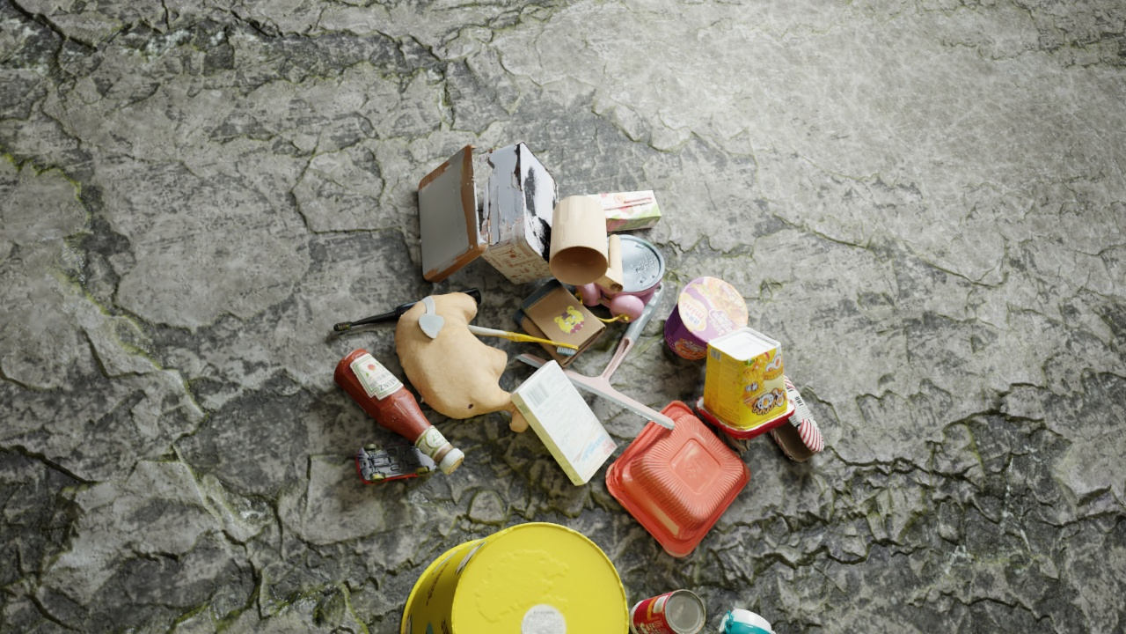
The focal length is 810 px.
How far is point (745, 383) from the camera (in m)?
1.091
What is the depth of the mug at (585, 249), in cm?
117.1
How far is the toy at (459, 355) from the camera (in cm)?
110.4
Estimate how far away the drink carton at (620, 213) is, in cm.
130.9
